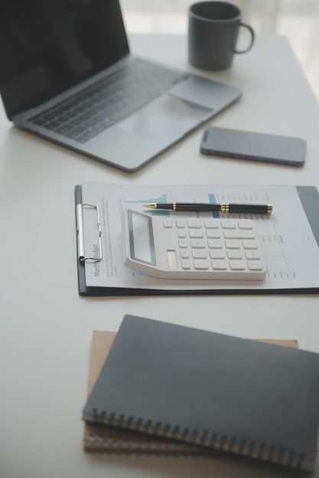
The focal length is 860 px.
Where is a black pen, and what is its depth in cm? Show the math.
Location: (213, 207)
Edges: (144, 205), (271, 208)
Apparent size = √((271 - 144)² + (208 - 205)²) = 127 px
True size ≈ 14.8 cm
Distance = focal length · true size / apparent size = 860 · 14.8 / 127 = 100.2 cm
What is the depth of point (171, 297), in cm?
91.4
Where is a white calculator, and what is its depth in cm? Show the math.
Location: (193, 247)
Edges: (124, 240), (262, 255)
Apparent size = √((262 - 124)² + (255 - 240)²) = 139 px
True size ≈ 15.1 cm
Distance = focal length · true size / apparent size = 860 · 15.1 / 139 = 93.4 cm
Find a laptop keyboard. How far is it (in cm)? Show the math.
Location: (108, 101)
Edges: (42, 127), (181, 73)
Apparent size = √((181 - 42)² + (127 - 73)²) = 149 px
True size ≈ 20.6 cm
Distance = focal length · true size / apparent size = 860 · 20.6 / 149 = 118.9 cm
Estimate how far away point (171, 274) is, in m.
0.922
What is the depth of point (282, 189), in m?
1.052
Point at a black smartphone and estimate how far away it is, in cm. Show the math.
Location: (254, 146)
Edges: (202, 139), (305, 153)
Apparent size = √((305 - 202)² + (153 - 139)²) = 104 px
True size ≈ 13.5 cm
Distance = focal length · true size / apparent size = 860 · 13.5 / 104 = 111.6 cm
